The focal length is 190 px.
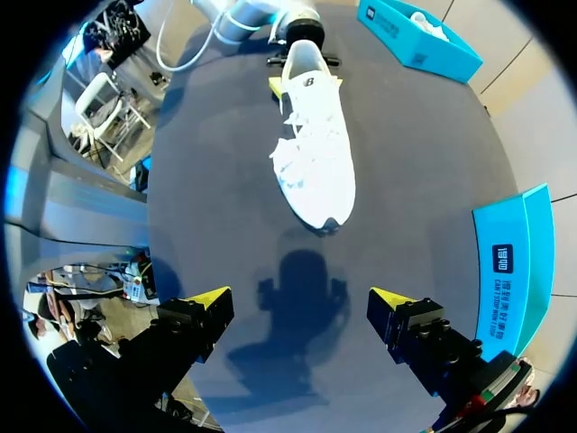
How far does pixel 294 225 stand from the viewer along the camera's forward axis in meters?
0.277

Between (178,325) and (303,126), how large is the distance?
236 mm

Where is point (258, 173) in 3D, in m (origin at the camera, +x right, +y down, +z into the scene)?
(-0.068, -0.076, 0.288)

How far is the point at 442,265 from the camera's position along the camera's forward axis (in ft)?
0.869

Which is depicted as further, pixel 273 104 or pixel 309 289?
pixel 273 104

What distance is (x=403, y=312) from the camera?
0.071m

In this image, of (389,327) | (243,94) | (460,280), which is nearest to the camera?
(389,327)

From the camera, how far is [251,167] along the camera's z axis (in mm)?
289

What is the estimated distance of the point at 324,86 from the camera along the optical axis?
20.2cm

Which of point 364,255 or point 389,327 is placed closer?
point 389,327

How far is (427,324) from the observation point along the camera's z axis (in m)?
0.064

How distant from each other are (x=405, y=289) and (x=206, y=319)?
0.292m

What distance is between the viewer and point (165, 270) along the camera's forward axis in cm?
26.9

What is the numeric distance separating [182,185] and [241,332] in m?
0.270

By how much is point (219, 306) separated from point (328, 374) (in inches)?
11.01

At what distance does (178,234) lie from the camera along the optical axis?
0.907 ft

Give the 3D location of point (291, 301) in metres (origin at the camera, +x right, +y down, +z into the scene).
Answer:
(-0.014, 0.118, 0.263)

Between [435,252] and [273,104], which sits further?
[273,104]

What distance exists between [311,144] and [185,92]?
1.264 feet

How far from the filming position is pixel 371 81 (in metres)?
0.314

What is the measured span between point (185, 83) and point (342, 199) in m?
0.494

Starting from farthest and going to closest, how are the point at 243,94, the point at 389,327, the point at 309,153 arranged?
1. the point at 243,94
2. the point at 309,153
3. the point at 389,327

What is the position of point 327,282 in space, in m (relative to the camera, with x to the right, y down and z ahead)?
(0.039, 0.089, 0.266)
